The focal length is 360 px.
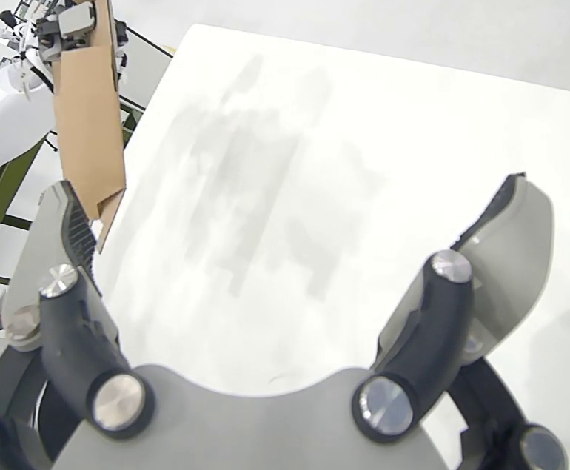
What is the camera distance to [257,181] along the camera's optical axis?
1.351 feet

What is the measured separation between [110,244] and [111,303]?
4.82 inches

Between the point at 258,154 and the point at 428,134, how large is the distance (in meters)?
0.21

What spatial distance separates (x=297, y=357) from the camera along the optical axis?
0.32 meters

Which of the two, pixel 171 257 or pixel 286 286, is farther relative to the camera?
pixel 171 257

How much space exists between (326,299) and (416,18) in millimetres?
1102

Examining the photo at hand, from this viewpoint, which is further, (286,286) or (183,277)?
(183,277)

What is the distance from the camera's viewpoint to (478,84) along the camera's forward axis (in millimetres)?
243

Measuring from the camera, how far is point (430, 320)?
74 millimetres

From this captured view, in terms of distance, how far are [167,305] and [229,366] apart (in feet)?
0.51

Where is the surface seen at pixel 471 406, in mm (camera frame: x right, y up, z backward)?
(41, -38, -87)

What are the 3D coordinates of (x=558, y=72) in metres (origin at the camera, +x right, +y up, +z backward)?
(0.629, 0.361, -0.735)

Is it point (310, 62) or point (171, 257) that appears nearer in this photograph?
point (310, 62)

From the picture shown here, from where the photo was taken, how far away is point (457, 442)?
0.722ft

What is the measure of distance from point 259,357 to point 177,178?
32.2 centimetres

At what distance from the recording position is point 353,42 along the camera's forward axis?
119.0 centimetres

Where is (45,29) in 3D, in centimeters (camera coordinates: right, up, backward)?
(-22.6, 18.7, -28.3)

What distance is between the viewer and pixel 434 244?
0.25 meters

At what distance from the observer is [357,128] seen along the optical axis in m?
0.32

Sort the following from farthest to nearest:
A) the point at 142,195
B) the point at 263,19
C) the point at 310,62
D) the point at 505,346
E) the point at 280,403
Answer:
the point at 263,19 → the point at 142,195 → the point at 310,62 → the point at 505,346 → the point at 280,403

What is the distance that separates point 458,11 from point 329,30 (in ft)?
1.72

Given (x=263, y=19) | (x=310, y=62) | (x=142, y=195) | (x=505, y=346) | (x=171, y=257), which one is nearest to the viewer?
(x=505, y=346)

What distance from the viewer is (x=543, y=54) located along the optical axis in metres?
0.76
